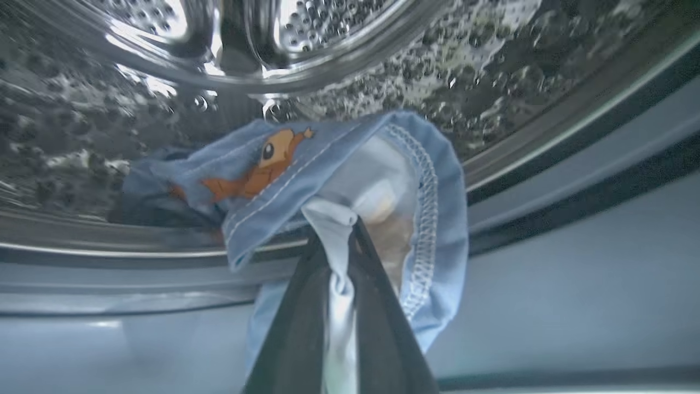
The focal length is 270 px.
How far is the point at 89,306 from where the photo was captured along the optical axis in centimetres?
13.5

